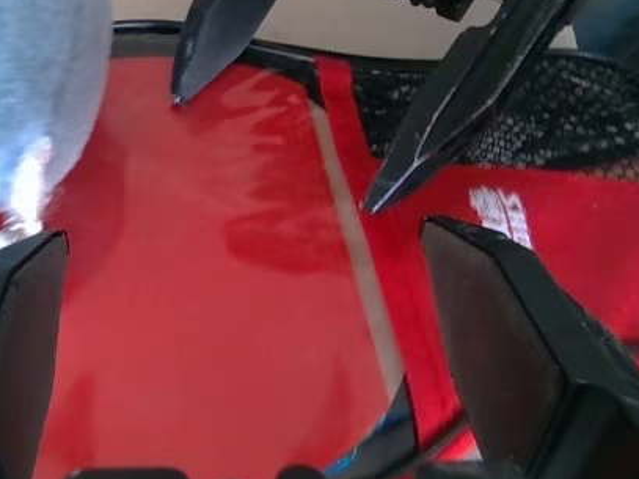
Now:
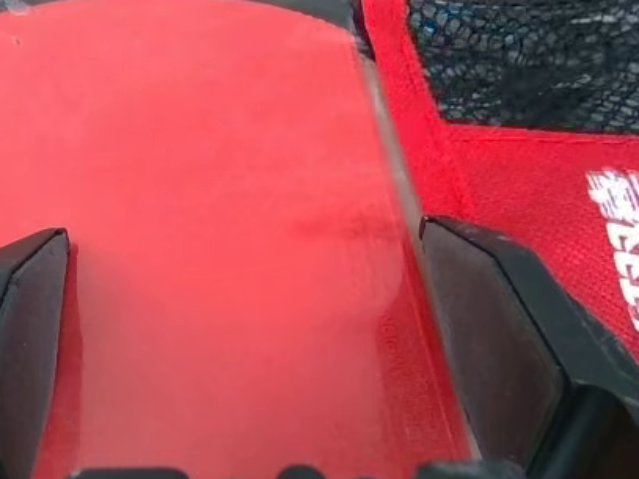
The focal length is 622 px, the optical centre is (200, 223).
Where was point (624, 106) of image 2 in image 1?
[505, 140]
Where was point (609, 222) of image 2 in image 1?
[487, 221]
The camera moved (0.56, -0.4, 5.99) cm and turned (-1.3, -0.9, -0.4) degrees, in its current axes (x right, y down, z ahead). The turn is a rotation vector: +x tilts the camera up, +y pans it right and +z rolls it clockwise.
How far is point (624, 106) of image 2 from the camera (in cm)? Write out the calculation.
In image 1: (505, 140)
Lens distortion: small
With the camera's turn undone = (505, 140) rotated by (1.3, 0.9, 0.4) degrees = (519, 127)
Shift in x = 519 - 624 = -105 px
Pixels from centre = 519 - 200 = 319 px
Depth = (focal length * move right - pixels from centre * move ahead) / shift = (622 * 0.56 - 319 * 5.99) / (-105) = (348.32 - 1910.81) / (-105) = -1562.49 / (-105) = 14.9 cm
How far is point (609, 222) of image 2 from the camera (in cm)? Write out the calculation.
In image 1: (487, 221)
Lens distortion: small
With the camera's turn undone = (487, 221) rotated by (1.3, 0.9, 0.4) degrees = (499, 209)
Shift in x = 499 - 609 = -110 px
Pixels from centre = 499 - 200 = 299 px
Depth = (focal length * move right - pixels from centre * move ahead) / shift = (622 * 0.56 - 299 * 5.99) / (-110) = (348.32 - 1791.01) / (-110) = -1442.69 / (-110) = 13.1 cm
